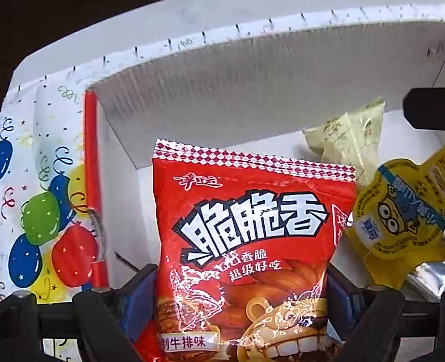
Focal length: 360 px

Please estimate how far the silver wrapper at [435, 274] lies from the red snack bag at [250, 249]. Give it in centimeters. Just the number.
16.8
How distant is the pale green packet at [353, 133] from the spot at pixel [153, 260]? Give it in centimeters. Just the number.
17.5
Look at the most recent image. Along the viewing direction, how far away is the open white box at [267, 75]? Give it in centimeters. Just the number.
24.4
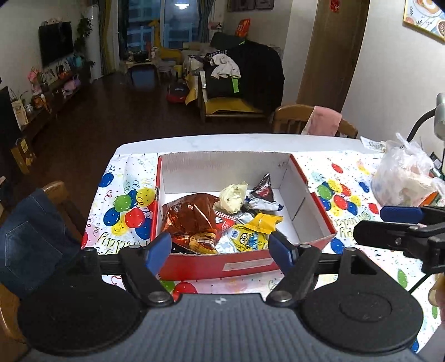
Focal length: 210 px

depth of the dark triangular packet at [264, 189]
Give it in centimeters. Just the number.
44.0
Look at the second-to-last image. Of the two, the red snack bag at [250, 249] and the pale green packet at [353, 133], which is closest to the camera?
red snack bag
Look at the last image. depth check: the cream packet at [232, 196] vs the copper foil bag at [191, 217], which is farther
cream packet
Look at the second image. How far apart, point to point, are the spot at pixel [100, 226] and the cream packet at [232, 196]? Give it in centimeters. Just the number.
28.5
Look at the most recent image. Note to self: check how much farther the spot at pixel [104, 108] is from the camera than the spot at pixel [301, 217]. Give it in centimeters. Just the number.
199.5
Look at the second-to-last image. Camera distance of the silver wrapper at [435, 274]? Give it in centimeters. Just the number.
21.6
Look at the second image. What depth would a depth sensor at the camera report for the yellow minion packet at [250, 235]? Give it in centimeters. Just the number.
37.2
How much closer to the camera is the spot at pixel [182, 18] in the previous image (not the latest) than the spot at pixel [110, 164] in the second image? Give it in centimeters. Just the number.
12.1
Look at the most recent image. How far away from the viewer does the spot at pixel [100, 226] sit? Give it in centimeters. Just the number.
38.0
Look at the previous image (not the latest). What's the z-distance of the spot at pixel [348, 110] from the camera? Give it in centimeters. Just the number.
29.3
